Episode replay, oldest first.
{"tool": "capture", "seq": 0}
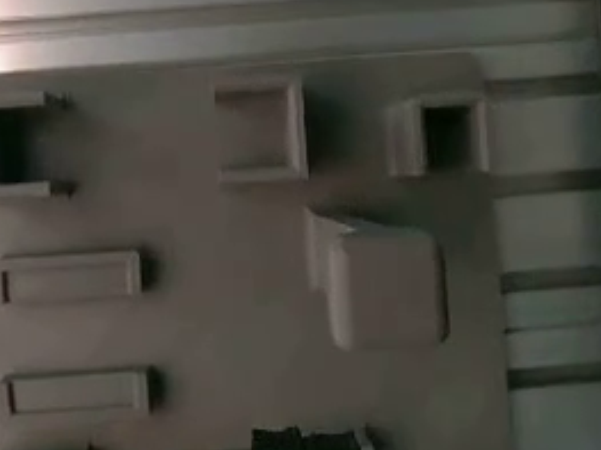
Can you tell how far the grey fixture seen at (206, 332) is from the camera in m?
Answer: 0.367 meters
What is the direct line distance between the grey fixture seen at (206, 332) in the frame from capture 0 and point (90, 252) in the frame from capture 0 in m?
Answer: 0.057 meters
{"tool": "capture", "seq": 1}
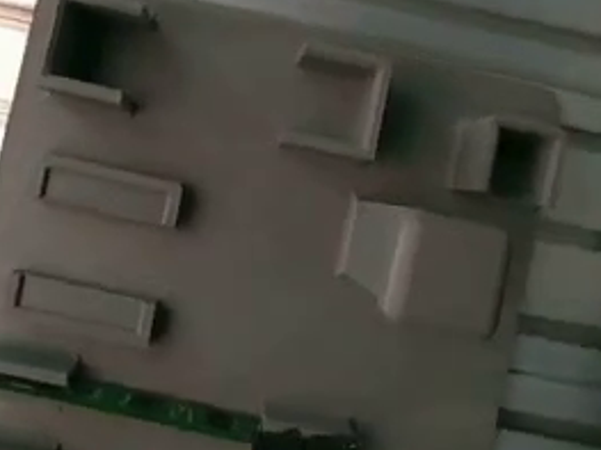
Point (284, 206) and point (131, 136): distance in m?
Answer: 0.067 meters
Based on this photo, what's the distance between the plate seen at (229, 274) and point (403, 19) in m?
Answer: 0.126 meters
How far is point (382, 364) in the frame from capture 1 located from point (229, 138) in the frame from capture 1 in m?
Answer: 0.109 meters
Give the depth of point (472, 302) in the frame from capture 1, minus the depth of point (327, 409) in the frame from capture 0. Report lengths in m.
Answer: -0.141 meters
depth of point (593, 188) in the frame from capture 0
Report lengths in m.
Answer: 0.383 meters
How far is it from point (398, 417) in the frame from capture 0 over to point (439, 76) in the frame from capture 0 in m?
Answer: 0.139 meters
